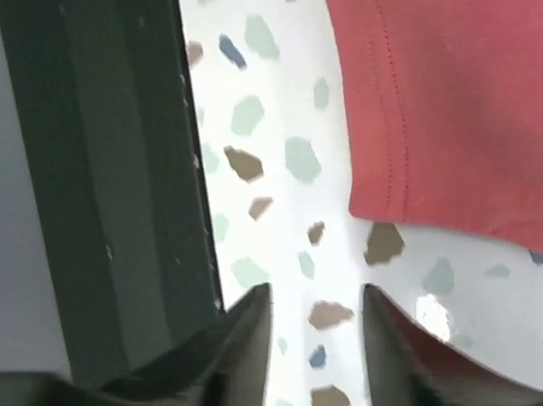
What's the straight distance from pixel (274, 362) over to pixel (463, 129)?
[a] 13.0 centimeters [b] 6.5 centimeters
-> [a] 13.0 centimeters
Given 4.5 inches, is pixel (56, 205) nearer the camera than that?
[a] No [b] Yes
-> [a] No
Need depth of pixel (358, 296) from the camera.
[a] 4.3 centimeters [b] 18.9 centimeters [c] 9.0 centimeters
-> [b] 18.9 centimeters
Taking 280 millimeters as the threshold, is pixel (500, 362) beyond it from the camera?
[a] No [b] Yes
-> [a] No
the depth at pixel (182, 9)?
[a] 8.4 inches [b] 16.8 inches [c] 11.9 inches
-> [a] 8.4 inches
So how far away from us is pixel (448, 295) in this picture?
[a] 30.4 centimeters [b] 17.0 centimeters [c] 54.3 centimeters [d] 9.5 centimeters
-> [b] 17.0 centimeters
